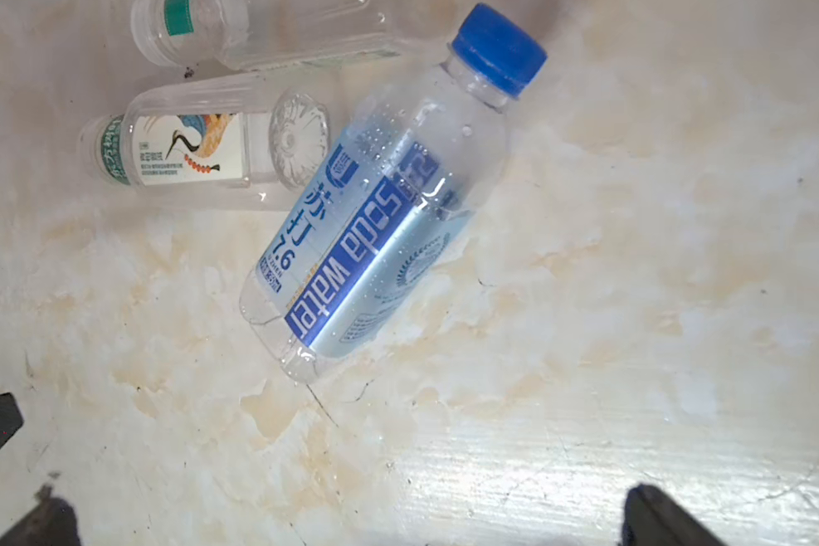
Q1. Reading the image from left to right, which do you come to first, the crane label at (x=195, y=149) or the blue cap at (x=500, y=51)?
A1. The crane label.

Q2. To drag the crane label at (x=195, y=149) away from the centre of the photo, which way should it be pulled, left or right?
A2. Left.

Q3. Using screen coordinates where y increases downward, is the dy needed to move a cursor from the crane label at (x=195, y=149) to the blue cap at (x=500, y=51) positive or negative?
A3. Negative.

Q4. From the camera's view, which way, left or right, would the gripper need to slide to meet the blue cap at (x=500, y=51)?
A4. Right.

